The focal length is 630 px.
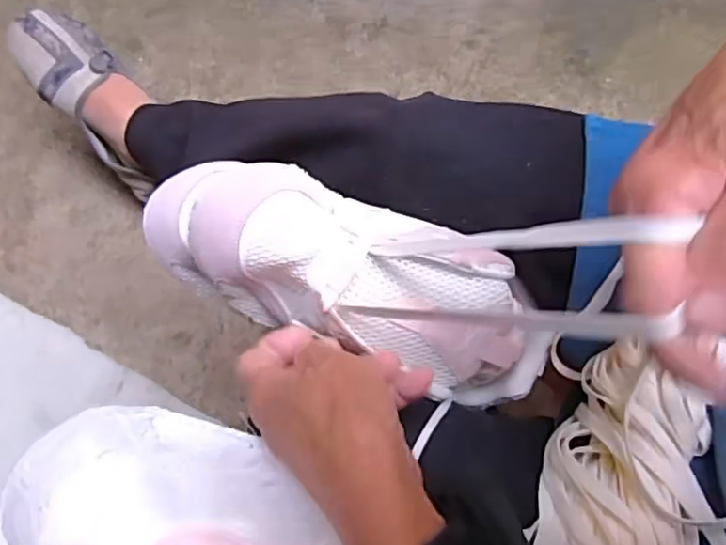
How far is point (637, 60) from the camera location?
785 mm

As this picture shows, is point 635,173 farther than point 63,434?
No

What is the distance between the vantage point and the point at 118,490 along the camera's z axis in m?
0.30

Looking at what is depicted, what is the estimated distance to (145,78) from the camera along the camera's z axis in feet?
2.51

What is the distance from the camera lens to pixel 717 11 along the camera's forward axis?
80.7 centimetres

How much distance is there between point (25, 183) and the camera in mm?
748

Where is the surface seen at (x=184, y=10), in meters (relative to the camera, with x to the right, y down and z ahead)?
(-0.222, -0.326, 0.785)

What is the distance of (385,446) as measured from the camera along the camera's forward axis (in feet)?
0.82

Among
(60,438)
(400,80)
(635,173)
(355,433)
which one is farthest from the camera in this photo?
(400,80)

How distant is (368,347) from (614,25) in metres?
0.66

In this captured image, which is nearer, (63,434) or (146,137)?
(63,434)

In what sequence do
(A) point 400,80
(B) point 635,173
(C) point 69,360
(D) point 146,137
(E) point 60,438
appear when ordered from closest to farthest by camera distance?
(B) point 635,173
(E) point 60,438
(D) point 146,137
(C) point 69,360
(A) point 400,80

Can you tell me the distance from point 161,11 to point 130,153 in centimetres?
24.7

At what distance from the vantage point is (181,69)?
0.77m

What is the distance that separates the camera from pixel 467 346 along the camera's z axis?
0.35 m

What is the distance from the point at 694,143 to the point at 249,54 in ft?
2.16

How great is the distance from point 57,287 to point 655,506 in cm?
64.1

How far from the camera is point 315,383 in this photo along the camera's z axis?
27.7 centimetres

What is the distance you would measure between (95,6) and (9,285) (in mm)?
358

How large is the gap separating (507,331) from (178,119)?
415 mm

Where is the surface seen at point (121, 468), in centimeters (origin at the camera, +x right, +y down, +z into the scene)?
(-11.6, 9.4, 30.4)

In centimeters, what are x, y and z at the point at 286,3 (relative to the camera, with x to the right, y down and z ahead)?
(-9.6, -33.8, 79.1)

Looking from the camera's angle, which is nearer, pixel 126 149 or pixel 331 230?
pixel 331 230
